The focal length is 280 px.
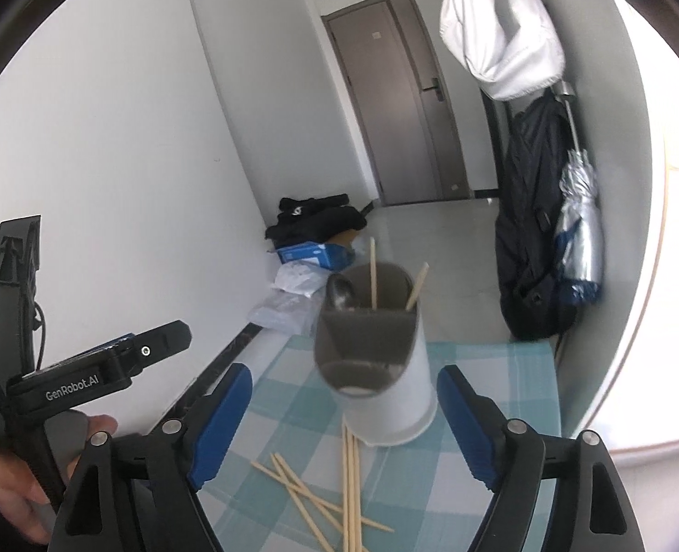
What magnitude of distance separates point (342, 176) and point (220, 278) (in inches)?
53.90

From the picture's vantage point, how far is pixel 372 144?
7.694 feet

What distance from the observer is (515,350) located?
0.325 m

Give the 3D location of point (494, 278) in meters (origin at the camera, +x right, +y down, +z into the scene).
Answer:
(0.703, 0.004, 1.154)

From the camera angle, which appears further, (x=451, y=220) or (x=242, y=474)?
(x=451, y=220)

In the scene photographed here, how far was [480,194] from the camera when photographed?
212.3cm

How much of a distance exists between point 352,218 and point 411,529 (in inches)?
58.64

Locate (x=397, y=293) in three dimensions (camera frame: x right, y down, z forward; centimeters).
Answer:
(5.7, 1.7, 27.5)

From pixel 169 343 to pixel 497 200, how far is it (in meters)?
2.389

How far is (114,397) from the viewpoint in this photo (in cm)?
71.9

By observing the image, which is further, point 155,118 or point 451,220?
point 451,220

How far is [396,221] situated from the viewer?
216.0 cm

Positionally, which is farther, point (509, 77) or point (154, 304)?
point (154, 304)

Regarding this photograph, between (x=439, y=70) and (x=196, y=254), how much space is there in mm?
2149

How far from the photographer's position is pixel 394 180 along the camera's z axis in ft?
8.029

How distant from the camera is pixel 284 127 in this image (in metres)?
1.573

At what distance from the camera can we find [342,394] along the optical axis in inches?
9.55
